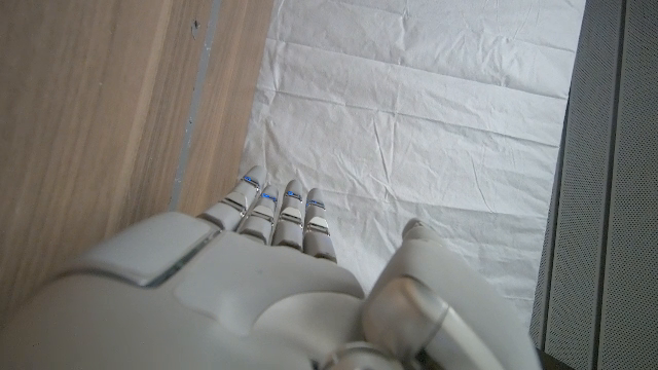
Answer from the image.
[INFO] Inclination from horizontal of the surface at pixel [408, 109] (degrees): 89
